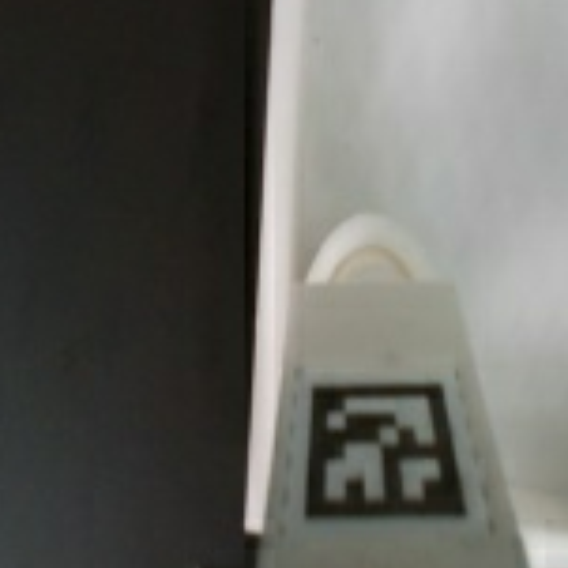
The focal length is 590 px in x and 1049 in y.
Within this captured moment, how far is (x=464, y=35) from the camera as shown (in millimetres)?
149

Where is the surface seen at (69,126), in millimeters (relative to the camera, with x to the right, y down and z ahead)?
(-55, -23, 161)

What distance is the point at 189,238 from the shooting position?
159mm

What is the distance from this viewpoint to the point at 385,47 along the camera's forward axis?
0.494 feet

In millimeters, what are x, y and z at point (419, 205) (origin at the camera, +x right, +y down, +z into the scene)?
(35, -12, 151)

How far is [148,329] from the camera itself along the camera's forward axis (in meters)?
0.161

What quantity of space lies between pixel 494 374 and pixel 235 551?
7.3 centimetres

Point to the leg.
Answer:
(393, 453)

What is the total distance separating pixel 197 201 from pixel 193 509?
1.81 inches

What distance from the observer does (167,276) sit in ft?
0.524

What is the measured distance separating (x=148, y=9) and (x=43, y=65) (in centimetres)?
2.8

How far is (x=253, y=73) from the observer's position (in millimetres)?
156

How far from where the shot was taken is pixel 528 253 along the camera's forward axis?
14.8cm

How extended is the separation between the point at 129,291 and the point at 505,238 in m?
0.098

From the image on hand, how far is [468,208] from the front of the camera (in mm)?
150
